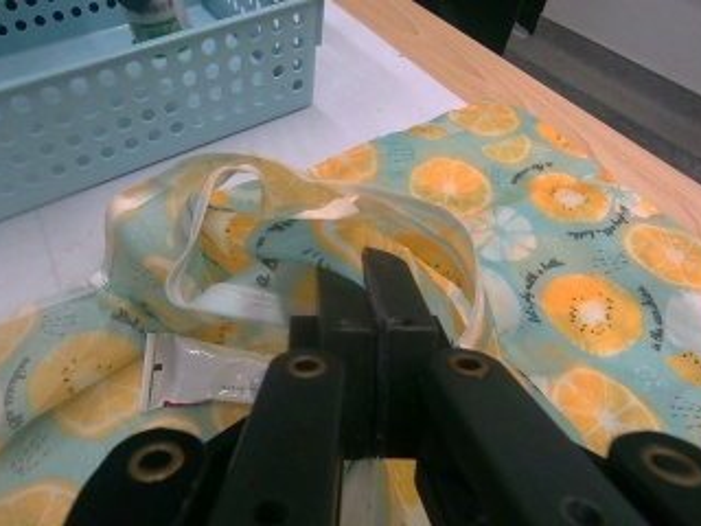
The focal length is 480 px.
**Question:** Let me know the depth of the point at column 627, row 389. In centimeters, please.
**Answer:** 21.9

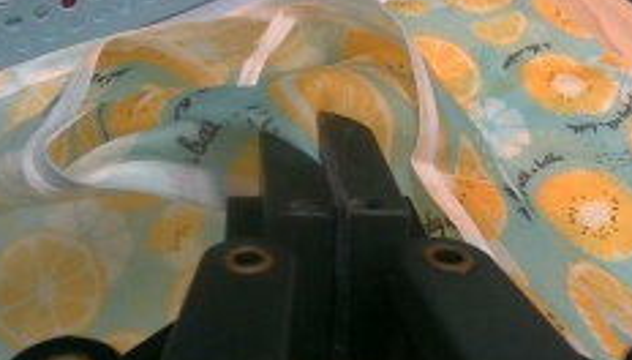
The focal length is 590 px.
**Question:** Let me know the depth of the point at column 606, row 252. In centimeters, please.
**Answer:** 26.3

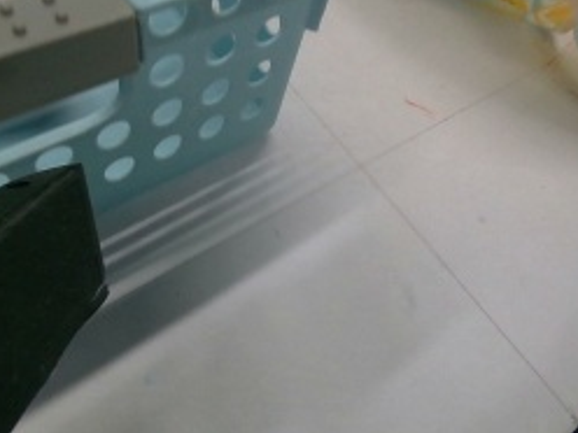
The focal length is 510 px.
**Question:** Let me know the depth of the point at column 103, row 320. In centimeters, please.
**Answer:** 14.0

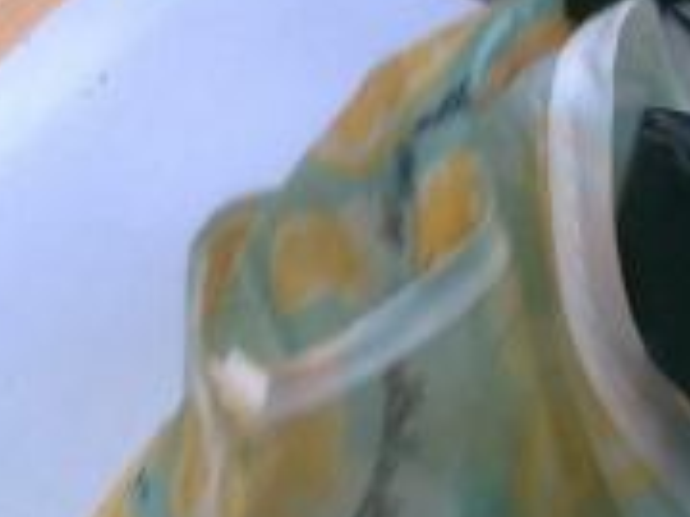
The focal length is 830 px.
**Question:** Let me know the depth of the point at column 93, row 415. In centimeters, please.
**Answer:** 34.4

